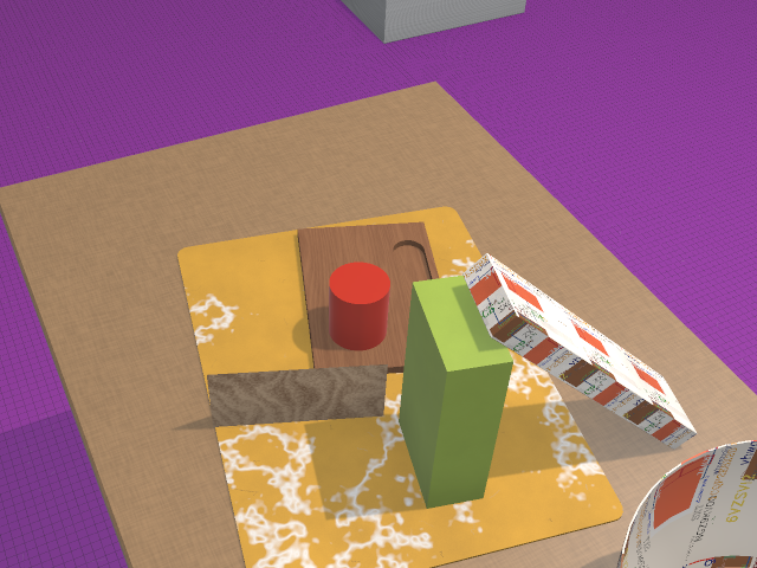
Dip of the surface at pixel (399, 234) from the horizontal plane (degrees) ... 1
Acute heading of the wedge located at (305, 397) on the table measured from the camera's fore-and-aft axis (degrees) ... 81
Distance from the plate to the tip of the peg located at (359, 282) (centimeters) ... 5.4
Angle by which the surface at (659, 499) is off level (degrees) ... 84
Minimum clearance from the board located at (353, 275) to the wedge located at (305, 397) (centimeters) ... 2.8
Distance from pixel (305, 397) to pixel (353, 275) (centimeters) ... 11.0
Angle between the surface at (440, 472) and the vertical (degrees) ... 0
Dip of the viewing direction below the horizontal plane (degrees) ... 44
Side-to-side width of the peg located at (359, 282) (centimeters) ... 4.9
